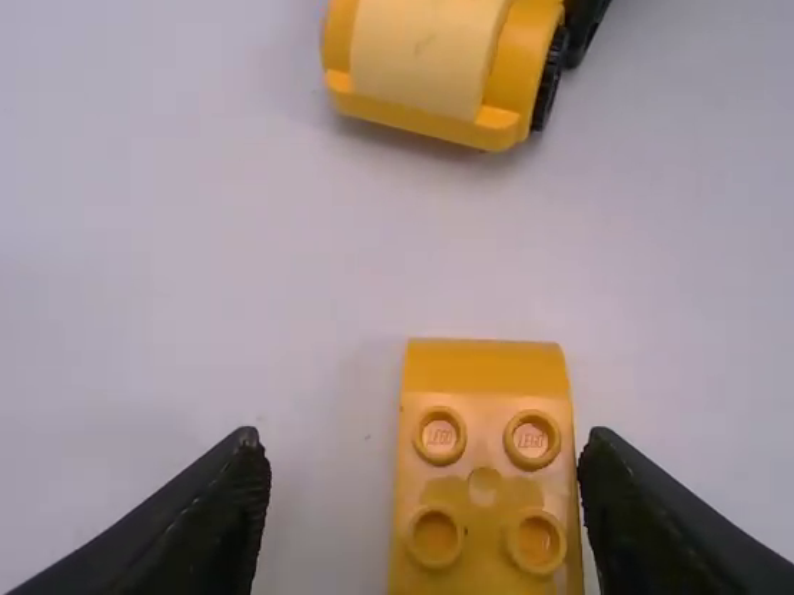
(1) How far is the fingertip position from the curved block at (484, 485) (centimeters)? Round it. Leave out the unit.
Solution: 1
